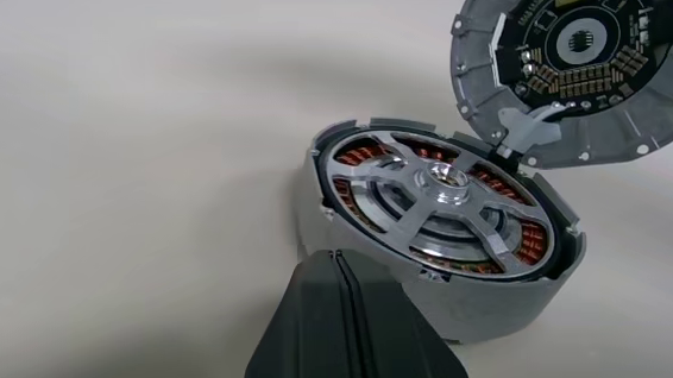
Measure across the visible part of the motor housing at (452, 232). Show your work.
True size ~ 9.1 cm
Endpoints: (312, 144), (553, 295)
Size in the image = sqrt((553 - 312)**2 + (295 - 144)**2) = 284 px
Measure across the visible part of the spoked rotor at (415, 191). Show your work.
True size ~ 7.8 cm
Endpoints: (331, 150), (548, 258)
Size in the image = sqrt((548 - 331)**2 + (258 - 150)**2) = 242 px
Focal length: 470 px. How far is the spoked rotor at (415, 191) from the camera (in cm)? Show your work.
Depth = focal length * true size / size in the image = 470 * 7.8 / 242 = 15.1 cm
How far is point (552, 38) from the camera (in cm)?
15.7
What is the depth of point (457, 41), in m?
0.175
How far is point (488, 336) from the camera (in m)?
0.142
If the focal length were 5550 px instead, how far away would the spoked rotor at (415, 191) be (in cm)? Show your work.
Depth = focal length * true size / size in the image = 5550 * 7.8 / 242 = 178.9 cm
